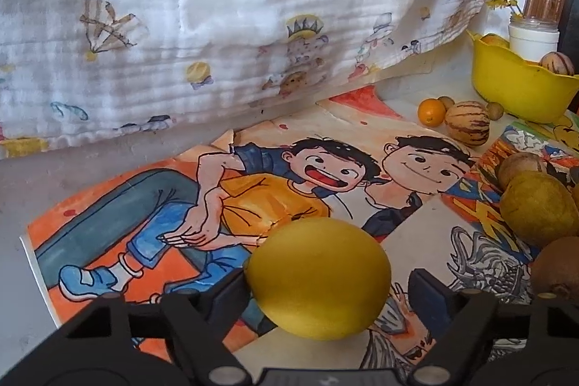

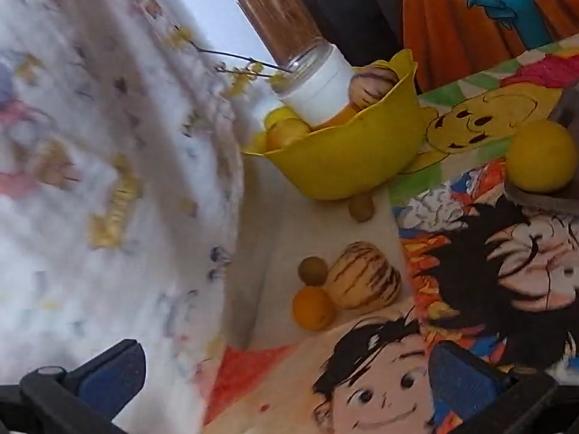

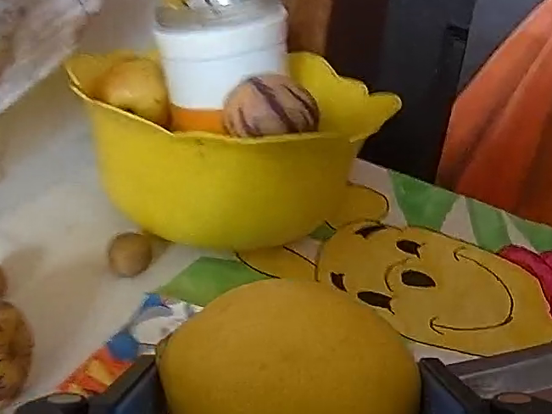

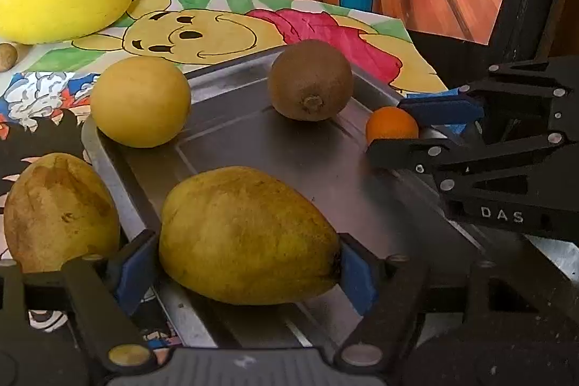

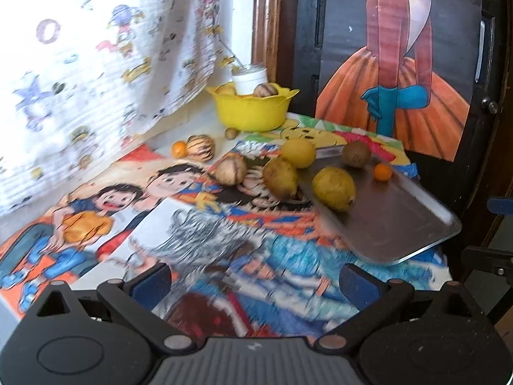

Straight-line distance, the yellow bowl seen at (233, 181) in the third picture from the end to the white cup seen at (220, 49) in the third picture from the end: 8 centimetres.
